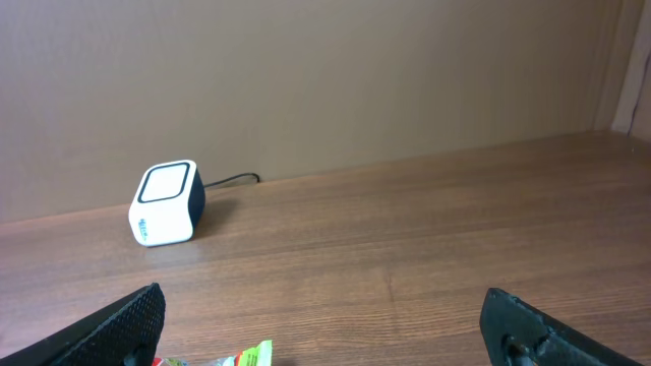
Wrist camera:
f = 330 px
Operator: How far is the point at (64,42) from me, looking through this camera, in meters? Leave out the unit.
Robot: 0.52
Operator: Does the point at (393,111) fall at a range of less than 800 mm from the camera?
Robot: Yes
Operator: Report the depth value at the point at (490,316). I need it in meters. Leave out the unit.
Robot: 0.09
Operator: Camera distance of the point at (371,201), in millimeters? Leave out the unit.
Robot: 499
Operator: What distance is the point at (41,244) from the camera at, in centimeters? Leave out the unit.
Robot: 55
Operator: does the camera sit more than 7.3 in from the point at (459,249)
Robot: Yes
